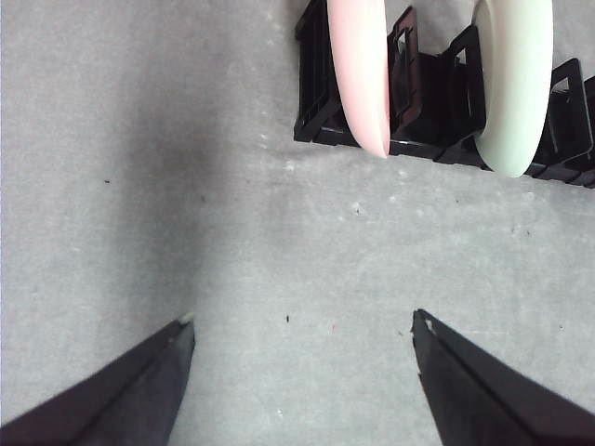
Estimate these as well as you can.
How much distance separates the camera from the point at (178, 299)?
13.0 inches.

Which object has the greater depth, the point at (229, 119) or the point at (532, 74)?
The point at (229, 119).

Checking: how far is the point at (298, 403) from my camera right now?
13.7 inches.

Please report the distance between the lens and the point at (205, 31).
15.1 inches.

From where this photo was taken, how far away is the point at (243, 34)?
15.6 inches.

